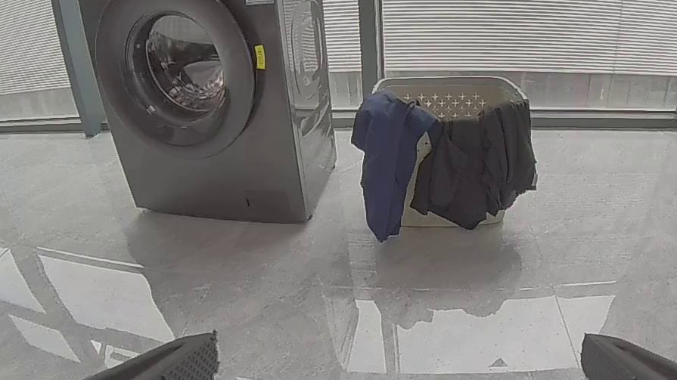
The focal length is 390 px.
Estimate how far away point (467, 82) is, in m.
1.114
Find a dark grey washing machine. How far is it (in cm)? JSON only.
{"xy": [199, 2], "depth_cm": 79.5}
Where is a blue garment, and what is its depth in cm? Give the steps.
Location: (390, 127)
Edge pixels: (365, 208), (402, 101)
Span in pixels = √((402 − 365)² + (208 − 101)²) = 113 px
Physical span ≈ 27.4 cm
Distance = focal length × physical span / span in pixels = 390 × 27.4 / 113 = 94.6 cm
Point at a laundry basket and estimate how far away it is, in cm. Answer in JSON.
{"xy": [445, 99], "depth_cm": 114.4}
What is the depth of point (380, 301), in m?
0.823
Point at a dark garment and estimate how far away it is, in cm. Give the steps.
Location: (476, 167)
Edge pixels: (417, 174), (534, 160)
Span in pixels = √((534 − 417)² + (174 − 160)²) = 118 px
Physical span ≈ 27.8 cm
Distance = focal length × physical span / span in pixels = 390 × 27.8 / 118 = 91.9 cm
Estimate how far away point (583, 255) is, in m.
0.913
